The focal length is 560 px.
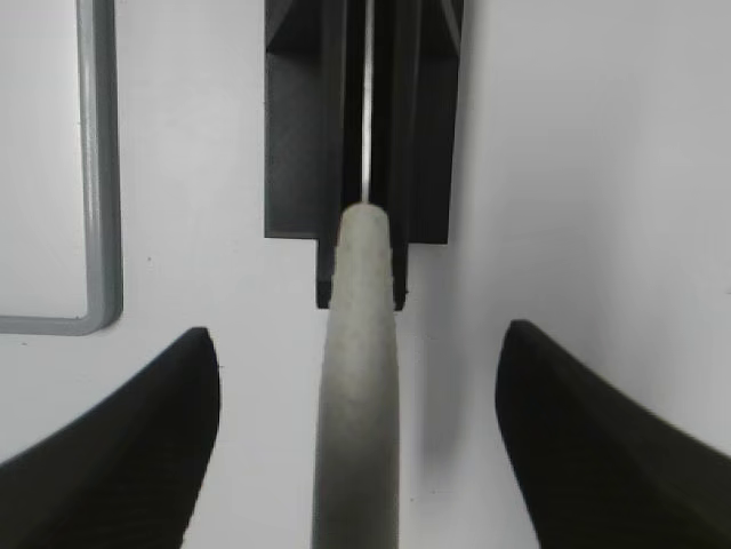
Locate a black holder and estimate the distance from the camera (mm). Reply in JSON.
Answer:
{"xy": [303, 113], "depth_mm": 226}

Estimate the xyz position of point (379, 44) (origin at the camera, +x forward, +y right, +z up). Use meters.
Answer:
(0.110, 0.002, 0.041)

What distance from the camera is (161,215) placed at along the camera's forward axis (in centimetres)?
23.5

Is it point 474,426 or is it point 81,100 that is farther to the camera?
point 474,426

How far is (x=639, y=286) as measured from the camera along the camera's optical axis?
247mm

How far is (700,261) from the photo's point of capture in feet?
0.805

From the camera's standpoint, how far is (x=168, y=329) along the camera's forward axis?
245 mm

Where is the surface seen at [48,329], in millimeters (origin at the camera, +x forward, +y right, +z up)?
(236, -133, -32)

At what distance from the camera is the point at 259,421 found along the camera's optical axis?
0.254 m

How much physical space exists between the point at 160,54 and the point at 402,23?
14.8cm

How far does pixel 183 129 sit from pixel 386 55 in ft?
0.466

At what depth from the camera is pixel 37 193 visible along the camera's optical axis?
8.89 inches

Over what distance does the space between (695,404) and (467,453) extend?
0.348ft

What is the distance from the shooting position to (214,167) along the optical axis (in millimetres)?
232

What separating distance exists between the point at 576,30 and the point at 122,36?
0.179 m

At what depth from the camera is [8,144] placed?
0.222m

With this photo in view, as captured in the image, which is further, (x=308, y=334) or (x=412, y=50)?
(x=308, y=334)

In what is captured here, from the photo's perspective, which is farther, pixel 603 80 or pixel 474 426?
pixel 474 426

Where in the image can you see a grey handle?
(360, 390)
